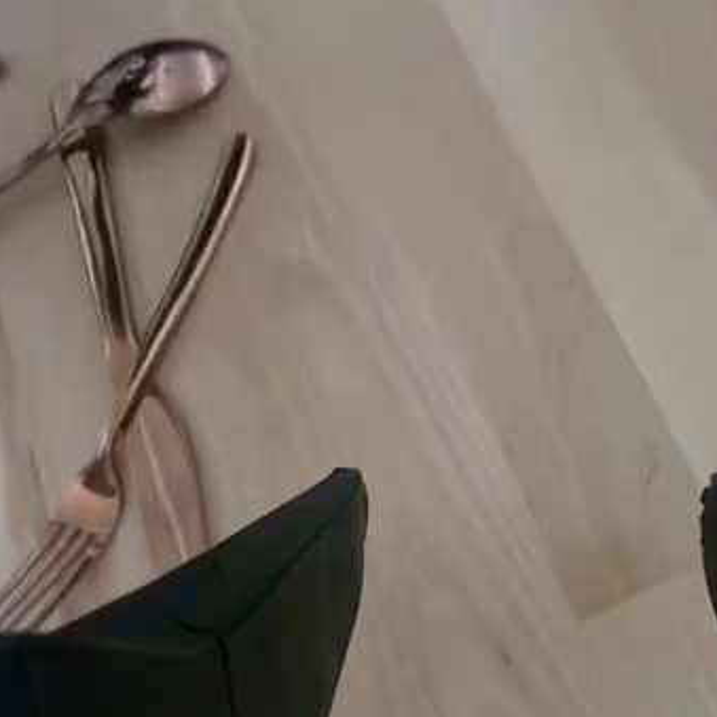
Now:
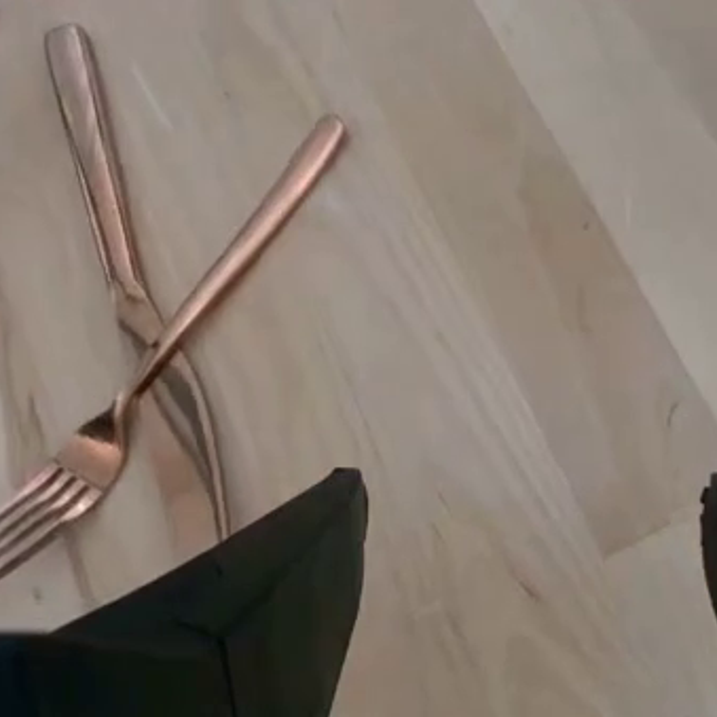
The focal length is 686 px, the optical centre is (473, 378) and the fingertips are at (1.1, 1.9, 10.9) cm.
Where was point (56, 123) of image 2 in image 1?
[59, 171]
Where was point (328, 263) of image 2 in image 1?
[317, 318]
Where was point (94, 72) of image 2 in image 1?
[94, 123]
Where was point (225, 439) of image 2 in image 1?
[211, 491]
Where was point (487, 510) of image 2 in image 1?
[462, 571]
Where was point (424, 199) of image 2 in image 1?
[411, 260]
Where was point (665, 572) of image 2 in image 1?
[640, 635]
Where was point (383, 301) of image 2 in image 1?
[368, 357]
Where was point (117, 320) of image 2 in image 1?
[110, 372]
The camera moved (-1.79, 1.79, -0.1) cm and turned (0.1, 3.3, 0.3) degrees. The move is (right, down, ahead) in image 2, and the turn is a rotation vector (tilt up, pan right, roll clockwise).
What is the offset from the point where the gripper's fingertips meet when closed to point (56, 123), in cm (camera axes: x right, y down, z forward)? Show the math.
In image 1: (59, 171)
Lens distortion: small
Without the rotation = (59, 171) rotated by (-0.1, -3.3, -0.3) degrees = (2, 167)
Shift in x = 2 − 56 = -54 px
Pixels from centre = 2 − 473 = -471 px
Depth = (focal length × move right − pixels from centre × move ahead) / shift = (686 × (-1.79) − (-471) × (-0.1)) / (-54) = (-1227.94 − 47.1) / (-54) = -1275.04 / (-54) = 23.6 cm
Right of the camera ≈ -14.5 cm
Down from the camera ≈ -8.9 cm
Offset = (right, down, depth) − fingertips = (-14.5, -8.9, 23.6) − (1.1, 1.9, 10.9) = (-15.6, -10.8, 12.7) cm
Would the fingertips close on that exact spot? no
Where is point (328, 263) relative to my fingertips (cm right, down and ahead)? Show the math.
In image 1: (317, 318)
Lens distortion: small
Without the rotation = (317, 318) rotated by (-0.1, -3.3, -0.3) degrees = (275, 319)
Shift in y = 319 − 263 = 56 px
Pixels from centre = 319 − 378 = -59 px
Depth = (focal length × move down − pixels from centre × move ahead) / shift = (686 × 1.79 − (-59) × (-0.1)) / 56 = (1227.94 − 5.9) / 56 = 1222.04 / 56 = 21.8 cm
Right of the camera = (x − centre x) × depth / focal length = (328 − 473) × 21.8 / 686 = -4.6 cm
Down from the camera = (y − centre y) × depth / focal length = (263 − 378) × 21.8 / 686 = -3.7 cm
Offset = (right, down, depth) − fingertips = (-4.6, -3.7, 21.8) − (1.1, 1.9, 10.9) = (-5.7, -5.6, 10.9) cm
Would the fingertips close on that exact spot? no
